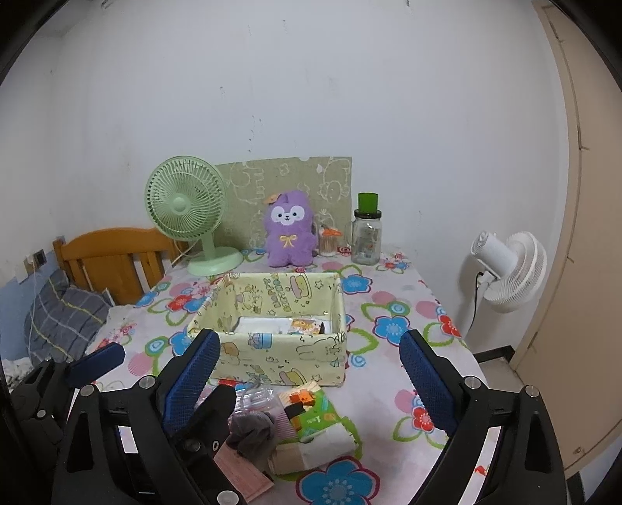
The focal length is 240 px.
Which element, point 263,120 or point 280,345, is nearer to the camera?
point 280,345

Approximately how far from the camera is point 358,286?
0.53 metres

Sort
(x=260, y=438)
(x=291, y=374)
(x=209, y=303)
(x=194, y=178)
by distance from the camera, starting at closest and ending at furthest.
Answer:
(x=260, y=438), (x=291, y=374), (x=209, y=303), (x=194, y=178)

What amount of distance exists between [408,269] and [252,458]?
0.55 meters

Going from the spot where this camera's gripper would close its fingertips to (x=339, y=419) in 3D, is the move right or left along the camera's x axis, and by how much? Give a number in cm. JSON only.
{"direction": "right", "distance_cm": 3.3}

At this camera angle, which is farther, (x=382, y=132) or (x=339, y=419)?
(x=382, y=132)

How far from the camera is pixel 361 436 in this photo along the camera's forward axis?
22.3cm

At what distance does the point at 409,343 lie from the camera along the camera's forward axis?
0.10 m

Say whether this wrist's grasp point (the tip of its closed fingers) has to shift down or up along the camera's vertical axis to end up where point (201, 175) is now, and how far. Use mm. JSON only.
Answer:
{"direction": "up", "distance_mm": 243}

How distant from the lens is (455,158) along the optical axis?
0.62m

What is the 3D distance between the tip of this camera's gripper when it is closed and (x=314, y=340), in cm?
13.1

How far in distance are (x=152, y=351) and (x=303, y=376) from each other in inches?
11.19

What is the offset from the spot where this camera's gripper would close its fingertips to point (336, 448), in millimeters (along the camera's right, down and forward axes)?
(28, 156, 70)

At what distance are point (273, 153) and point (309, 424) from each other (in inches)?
26.31

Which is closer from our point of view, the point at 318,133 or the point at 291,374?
the point at 291,374

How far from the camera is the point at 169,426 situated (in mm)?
54

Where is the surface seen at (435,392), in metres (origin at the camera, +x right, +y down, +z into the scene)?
(0.046, 0.046, 0.070)

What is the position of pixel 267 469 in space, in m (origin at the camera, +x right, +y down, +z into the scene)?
(-0.045, 0.220, 0.187)

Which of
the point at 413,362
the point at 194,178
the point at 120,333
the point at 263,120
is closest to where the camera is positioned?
the point at 413,362

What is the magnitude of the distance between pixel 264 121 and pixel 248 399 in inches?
27.03

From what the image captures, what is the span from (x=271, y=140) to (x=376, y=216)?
0.37m

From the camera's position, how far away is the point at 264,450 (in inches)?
8.01

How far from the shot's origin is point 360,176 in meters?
0.67

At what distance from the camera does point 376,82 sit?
0.54 metres

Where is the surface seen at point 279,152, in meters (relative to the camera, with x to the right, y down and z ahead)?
(-0.087, -0.335, 0.644)

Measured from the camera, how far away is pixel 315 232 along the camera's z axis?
0.67 metres

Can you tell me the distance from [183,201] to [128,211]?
1.550 ft
